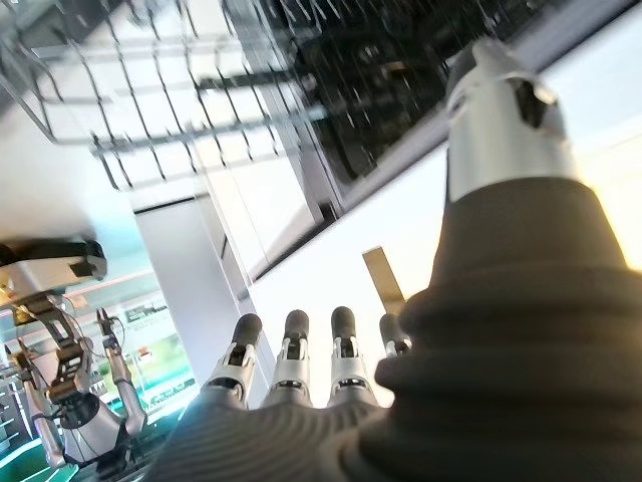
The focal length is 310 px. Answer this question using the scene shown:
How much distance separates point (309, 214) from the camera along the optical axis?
0.427m

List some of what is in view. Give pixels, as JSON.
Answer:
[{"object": "wire rack", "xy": [150, 101]}]

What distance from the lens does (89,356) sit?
5.349 ft
